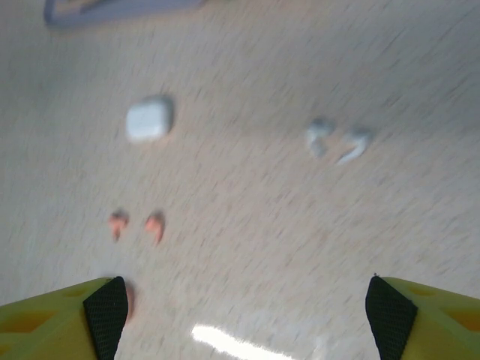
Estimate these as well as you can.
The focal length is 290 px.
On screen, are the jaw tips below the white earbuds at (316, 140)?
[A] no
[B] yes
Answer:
[B] yes
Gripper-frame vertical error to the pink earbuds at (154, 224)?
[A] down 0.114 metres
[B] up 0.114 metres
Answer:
[A] down 0.114 metres
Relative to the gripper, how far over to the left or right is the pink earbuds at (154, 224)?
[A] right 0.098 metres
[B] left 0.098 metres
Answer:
[B] left 0.098 metres
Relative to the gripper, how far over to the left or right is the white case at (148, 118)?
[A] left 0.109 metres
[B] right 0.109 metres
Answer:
[A] left 0.109 metres
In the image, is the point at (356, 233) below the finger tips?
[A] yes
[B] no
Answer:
[B] no
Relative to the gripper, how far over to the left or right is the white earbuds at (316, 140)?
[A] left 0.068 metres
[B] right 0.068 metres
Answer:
[B] right 0.068 metres
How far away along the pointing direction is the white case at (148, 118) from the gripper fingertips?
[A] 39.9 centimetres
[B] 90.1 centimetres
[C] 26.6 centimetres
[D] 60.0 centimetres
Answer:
[C] 26.6 centimetres
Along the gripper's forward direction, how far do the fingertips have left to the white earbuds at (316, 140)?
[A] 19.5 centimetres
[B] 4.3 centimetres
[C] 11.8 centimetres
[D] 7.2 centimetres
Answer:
[A] 19.5 centimetres
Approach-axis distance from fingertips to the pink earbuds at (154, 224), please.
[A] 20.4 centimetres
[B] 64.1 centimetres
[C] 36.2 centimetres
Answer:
[A] 20.4 centimetres
